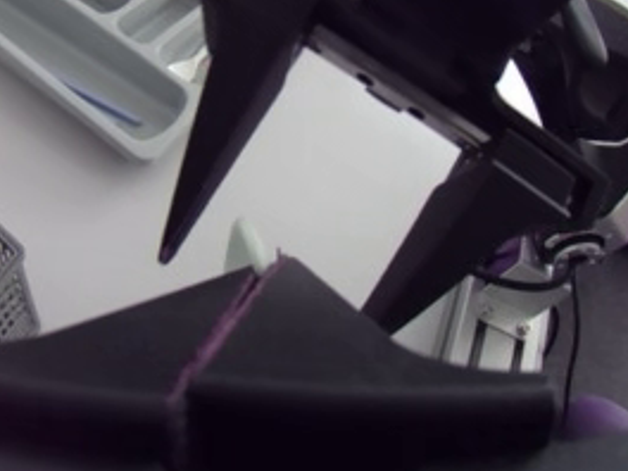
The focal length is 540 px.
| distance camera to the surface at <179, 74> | 0.48 m |
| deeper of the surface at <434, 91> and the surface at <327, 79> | the surface at <327, 79> |
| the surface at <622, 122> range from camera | 0.92 m |
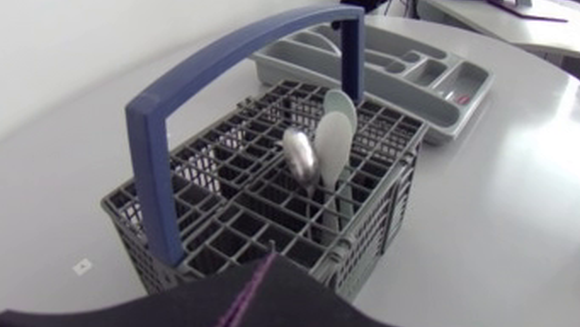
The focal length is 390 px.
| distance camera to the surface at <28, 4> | 0.50 m |
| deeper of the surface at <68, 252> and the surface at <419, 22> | the surface at <419, 22> |
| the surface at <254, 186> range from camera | 0.24 m |
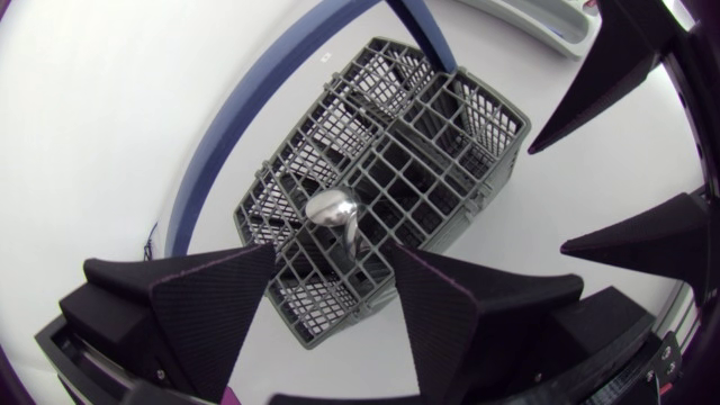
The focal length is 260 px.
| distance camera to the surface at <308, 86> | 0.40 m |
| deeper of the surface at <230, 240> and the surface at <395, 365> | the surface at <230, 240> |
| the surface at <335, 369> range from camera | 0.26 m |
